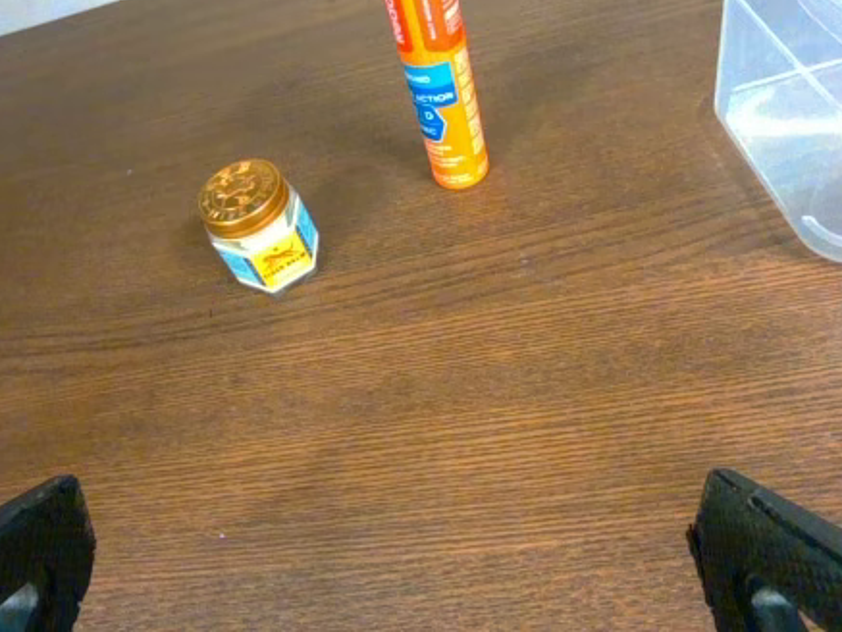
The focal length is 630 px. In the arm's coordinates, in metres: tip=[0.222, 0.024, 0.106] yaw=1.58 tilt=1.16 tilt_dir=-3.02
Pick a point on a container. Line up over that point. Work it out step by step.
Container: pixel (428, 8)
Where the gripper would land: below the picture
Gap right in the picture ≈ 0.007 m
Gap up in the picture ≈ 0.195 m
Picture right, in the arm's axes = (cos(yaw), sin(yaw)) = (cos(1.58), sin(1.58)) = (-0.009, 1.000)
Picture up, in the arm's axes = (-sin(yaw), cos(yaw)) = (-1.000, -0.009)
Move = gap right × picture right + gap up × picture up = 0.007 × (-0.009, 1.000) + 0.195 × (-1.000, -0.009) = (-0.195, 0.005) m
Target = tip + move = (0.222, 0.024) + (-0.195, 0.005) = (0.027, 0.029) m
Distance to move = √((-0.195)² + 0.005²) = 0.195 m
Lined up before the move (within 0.02 m)? 0.195 ≥ 0.02, so no
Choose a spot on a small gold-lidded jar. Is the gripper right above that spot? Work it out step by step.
Small gold-lidded jar: pixel (253, 210)
Where the gripper would land: below the picture
Gap right in the picture ≈ -0.080 m
Gap up in the picture ≈ 0.156 m
Picture right, in the arm's axes = (cos(yaw), sin(yaw)) = (cos(1.58), sin(1.58)) = (-0.009, 1.000)
Picture up, in the arm's axes = (-sin(yaw), cos(yaw)) = (-1.000, -0.009)
Move = gap right × picture right + gap up × picture up = -0.080 × (-0.009, 1.000) + 0.156 × (-1.000, -0.009) = (-0.155, -0.081) m
Target = tip + move = (0.222, 0.024) + (-0.155, -0.081) = (0.067, -0.057) m
Distance to move = √((-0.155)² + (-0.081)²) = 0.175 m
Lined up (within 0.02 m)? 0.175 ≥ 0.02, so no
